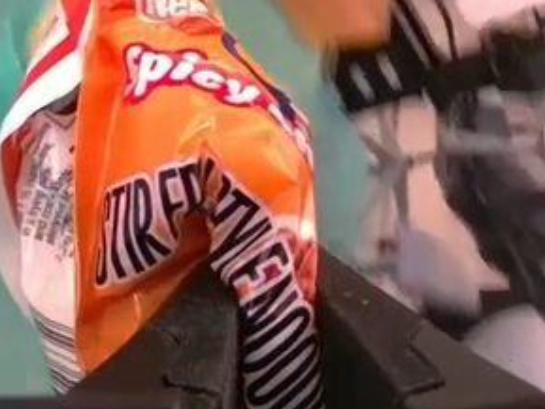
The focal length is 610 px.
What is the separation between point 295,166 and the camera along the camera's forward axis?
0.083m

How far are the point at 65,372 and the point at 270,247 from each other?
4.8cm

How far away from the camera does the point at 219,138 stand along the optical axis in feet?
0.269

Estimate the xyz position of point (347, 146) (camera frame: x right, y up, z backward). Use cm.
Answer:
(6.7, 5.4, -56.2)

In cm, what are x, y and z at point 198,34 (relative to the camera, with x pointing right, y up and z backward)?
(-1.2, 2.7, -9.4)

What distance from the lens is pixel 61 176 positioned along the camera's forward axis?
0.321 feet

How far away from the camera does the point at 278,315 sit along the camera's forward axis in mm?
82

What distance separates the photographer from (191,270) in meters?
0.090

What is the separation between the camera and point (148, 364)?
64 millimetres

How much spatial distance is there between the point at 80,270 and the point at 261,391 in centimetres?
3.2

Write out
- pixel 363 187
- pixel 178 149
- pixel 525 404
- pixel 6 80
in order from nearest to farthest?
pixel 525 404, pixel 178 149, pixel 6 80, pixel 363 187

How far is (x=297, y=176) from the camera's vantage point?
0.272 feet

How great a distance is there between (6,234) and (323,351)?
0.058m

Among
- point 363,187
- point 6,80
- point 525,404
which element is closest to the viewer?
point 525,404

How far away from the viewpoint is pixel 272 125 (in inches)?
3.34

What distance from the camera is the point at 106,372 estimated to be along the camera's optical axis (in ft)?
0.207

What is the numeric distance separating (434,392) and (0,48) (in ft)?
0.909

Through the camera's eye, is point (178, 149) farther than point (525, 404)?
Yes

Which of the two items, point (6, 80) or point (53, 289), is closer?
point (53, 289)

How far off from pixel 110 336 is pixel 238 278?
0.95 inches

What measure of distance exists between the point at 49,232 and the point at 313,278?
4.5 centimetres

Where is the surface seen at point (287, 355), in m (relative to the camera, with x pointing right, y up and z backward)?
(0.002, -0.020, -0.083)
